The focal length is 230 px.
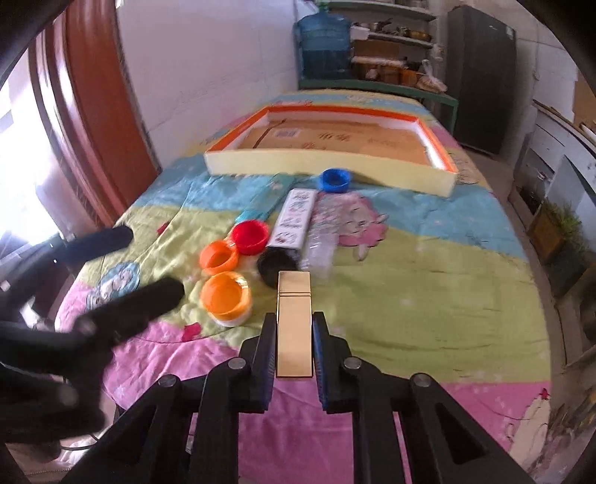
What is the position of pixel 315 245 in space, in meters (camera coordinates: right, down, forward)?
(0.014, -0.010, 0.158)

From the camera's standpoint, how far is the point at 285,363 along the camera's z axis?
10.3 centimetres

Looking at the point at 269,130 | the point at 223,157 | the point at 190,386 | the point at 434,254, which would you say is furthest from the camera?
the point at 269,130

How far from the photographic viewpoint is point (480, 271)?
148 mm

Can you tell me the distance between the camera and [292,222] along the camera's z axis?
0.18 metres

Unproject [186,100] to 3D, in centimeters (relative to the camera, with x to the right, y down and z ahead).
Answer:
(-20.1, -29.5, 30.9)

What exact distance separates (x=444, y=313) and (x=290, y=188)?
0.613ft

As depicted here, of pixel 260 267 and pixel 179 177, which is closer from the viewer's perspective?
pixel 260 267

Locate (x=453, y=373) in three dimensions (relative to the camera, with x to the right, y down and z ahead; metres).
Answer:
(0.099, 0.072, 0.105)

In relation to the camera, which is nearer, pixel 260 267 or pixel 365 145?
pixel 260 267

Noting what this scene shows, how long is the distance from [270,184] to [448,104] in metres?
1.14

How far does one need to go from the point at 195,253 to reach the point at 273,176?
0.423 feet

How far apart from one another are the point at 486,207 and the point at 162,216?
1.266ft

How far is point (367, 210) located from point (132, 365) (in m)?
0.24

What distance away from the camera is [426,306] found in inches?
5.43

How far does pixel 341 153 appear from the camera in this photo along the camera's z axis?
0.21 m

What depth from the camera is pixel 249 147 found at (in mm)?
306

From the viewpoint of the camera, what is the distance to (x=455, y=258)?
0.16m

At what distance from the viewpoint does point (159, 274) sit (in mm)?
177

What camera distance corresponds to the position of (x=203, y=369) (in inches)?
4.88

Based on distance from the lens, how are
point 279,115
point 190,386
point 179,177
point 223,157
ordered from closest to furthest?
point 190,386, point 223,157, point 179,177, point 279,115

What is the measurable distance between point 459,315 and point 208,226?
0.23 metres

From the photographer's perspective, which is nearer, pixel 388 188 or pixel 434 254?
pixel 434 254
